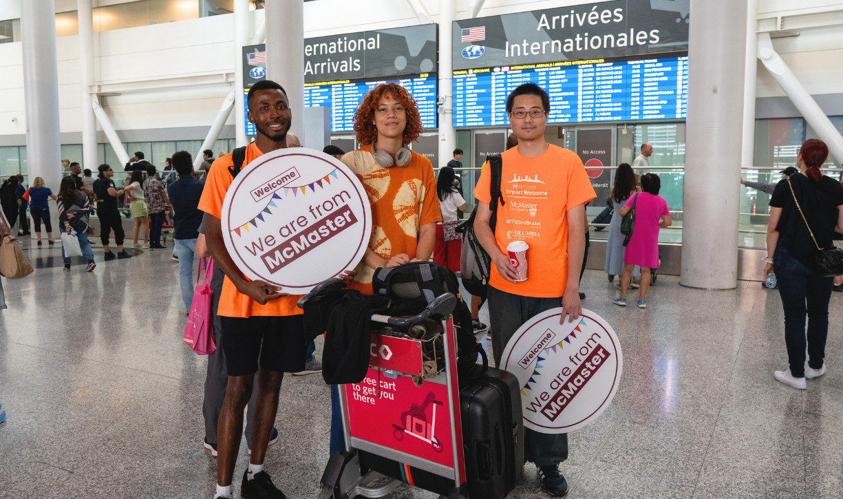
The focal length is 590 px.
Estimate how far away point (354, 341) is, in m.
1.824
